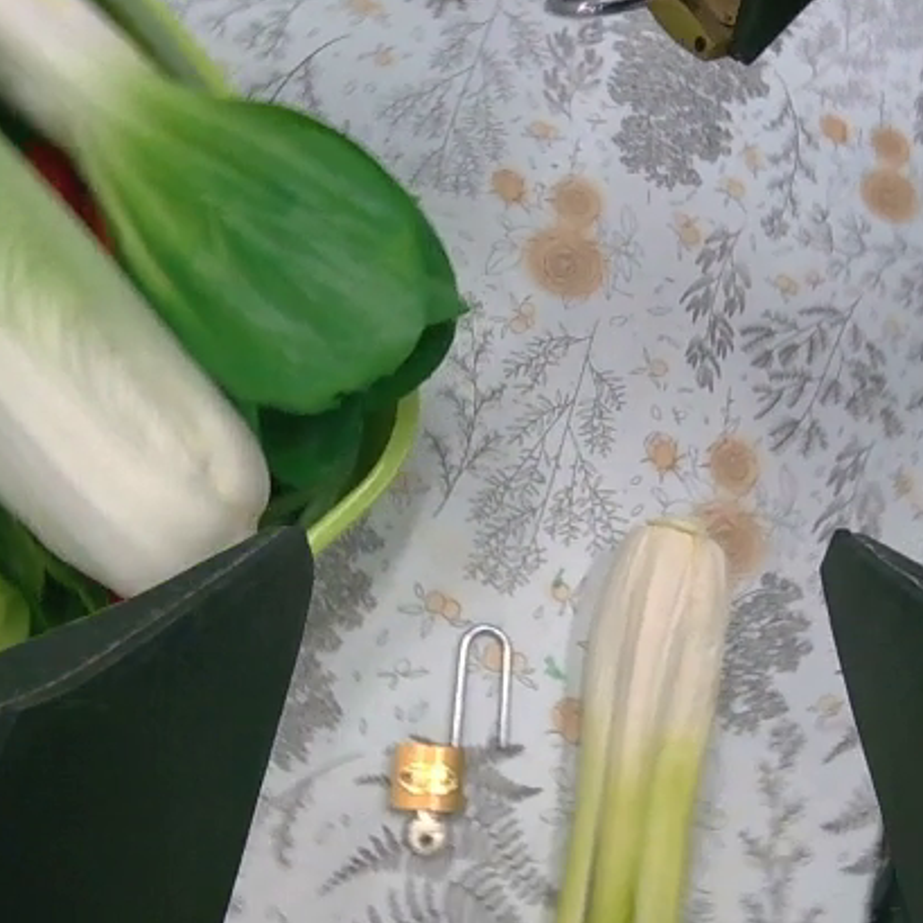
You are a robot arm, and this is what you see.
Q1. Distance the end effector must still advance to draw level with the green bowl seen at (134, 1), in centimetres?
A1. Approximately 31.1cm.

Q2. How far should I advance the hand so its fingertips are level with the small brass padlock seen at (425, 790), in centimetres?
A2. 4.0cm ahead.

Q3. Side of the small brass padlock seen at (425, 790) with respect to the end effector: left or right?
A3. Confirmed: left.

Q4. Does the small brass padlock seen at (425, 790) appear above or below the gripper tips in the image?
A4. In the image, the small brass padlock seen at (425, 790) is below the gripper tips.

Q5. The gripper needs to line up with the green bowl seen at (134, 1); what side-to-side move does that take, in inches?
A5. Something like 7.6in left.

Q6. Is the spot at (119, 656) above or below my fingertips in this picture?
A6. In the picture, the spot at (119, 656) is below the fingertips.

